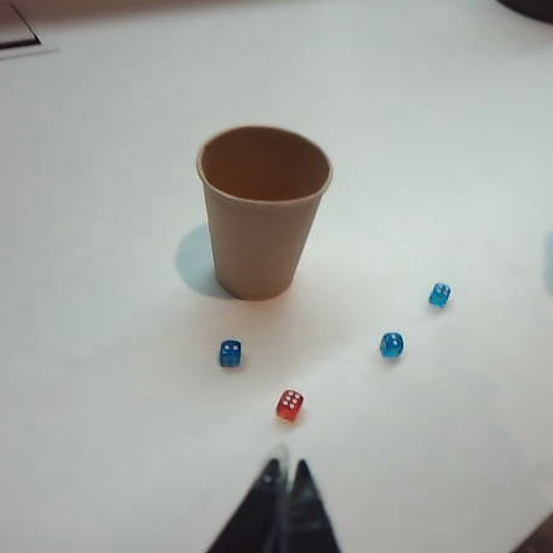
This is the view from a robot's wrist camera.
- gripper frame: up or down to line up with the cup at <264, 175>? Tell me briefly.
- Move the gripper down.
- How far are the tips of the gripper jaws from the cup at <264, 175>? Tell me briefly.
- About 11.0 inches.
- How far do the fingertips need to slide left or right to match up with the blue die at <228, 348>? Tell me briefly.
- 2.2 inches to the left or so.
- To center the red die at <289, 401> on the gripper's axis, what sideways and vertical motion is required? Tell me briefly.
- Shift 0.8 inches to the left and 5.4 inches down.
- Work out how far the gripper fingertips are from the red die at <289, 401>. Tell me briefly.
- Looks like 8.4 inches.
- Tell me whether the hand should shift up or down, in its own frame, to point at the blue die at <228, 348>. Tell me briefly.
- Move down.
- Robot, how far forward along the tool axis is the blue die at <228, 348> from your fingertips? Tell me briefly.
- Looks like 7.5 inches.
